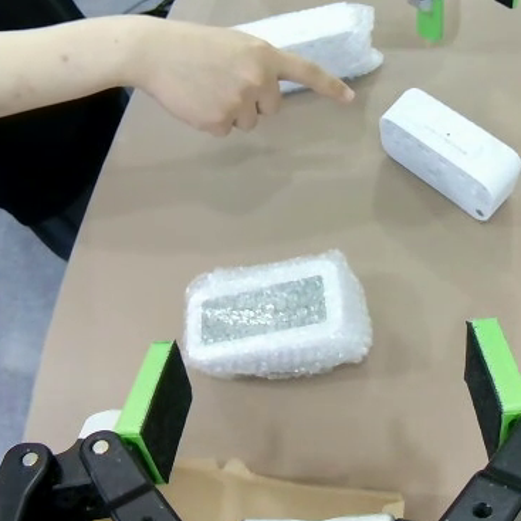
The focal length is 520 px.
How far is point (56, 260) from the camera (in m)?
1.632
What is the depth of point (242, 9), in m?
0.682
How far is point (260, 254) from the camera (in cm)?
50.0
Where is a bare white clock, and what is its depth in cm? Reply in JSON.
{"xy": [449, 149], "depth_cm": 44.6}
